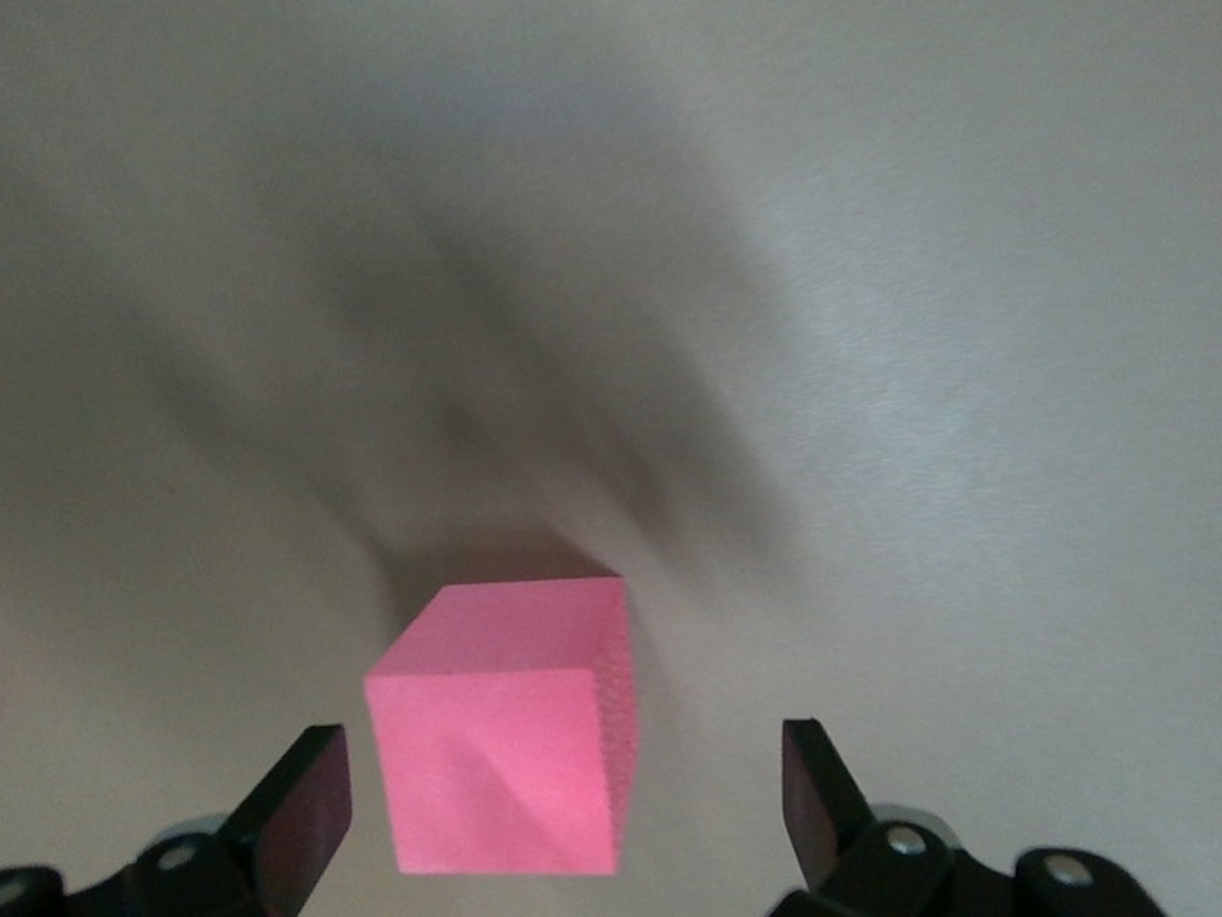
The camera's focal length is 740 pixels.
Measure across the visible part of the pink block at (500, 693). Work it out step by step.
Physical size: about 7.9 cm
Endpoints: (494, 583), (510, 871)
Size in the image = sqrt((510 - 494)^2 + (871 - 583)^2) = 288 px
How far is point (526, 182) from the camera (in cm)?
20.6
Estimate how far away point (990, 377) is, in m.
0.204
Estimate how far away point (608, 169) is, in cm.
20.3
